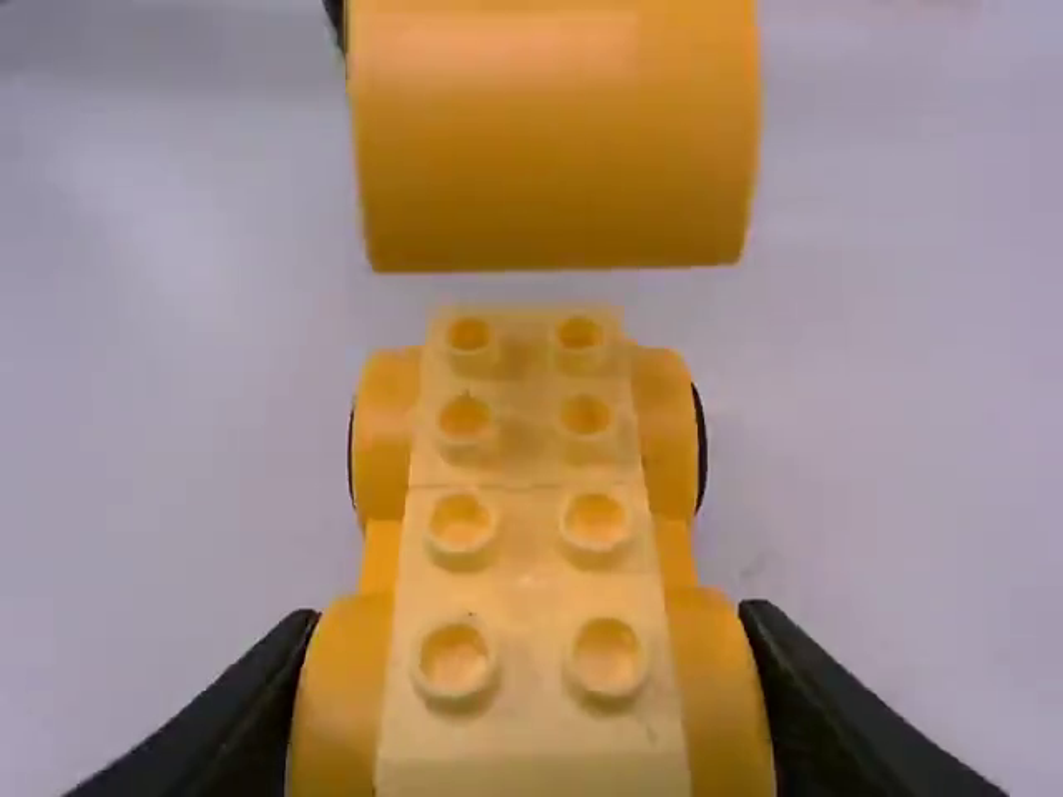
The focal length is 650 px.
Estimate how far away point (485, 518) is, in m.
0.074
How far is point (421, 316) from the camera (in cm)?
16.6
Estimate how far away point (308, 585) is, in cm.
11.8
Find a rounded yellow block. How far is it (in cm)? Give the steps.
Location: (548, 133)
Edge pixels: (356, 136), (756, 136)
Size in the image = 756 - 356 = 400 px
Actual size ≈ 3.4 cm
Distance from the camera = focal length · actual size / size in the image = 650 · 3.4 / 400 = 5.5 cm
